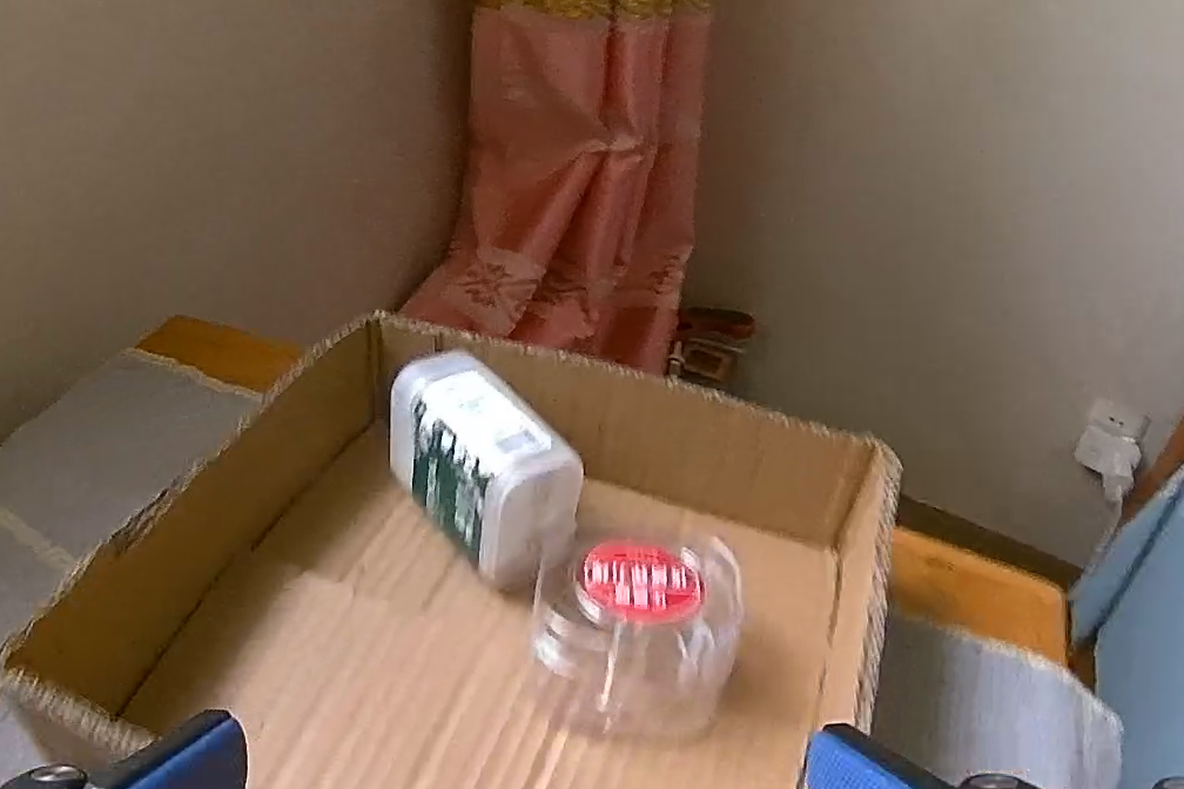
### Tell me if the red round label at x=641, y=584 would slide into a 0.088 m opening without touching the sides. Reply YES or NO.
YES

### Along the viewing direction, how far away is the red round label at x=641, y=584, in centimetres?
30.7 cm

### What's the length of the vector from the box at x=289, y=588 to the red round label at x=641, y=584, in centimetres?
14.3 cm

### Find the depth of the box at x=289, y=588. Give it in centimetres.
34.6 cm

